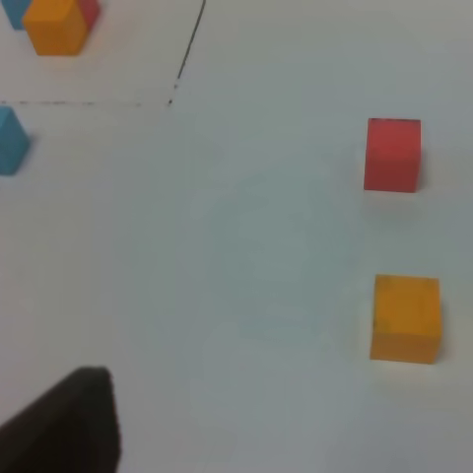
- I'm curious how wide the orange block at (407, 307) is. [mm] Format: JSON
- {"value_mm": 39}
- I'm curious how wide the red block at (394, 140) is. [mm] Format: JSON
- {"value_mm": 38}
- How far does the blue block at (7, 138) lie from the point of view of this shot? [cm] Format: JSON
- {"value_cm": 47.8}
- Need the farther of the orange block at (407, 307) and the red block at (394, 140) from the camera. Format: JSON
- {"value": "red block"}
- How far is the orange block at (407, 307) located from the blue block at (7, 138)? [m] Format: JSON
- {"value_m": 0.340}
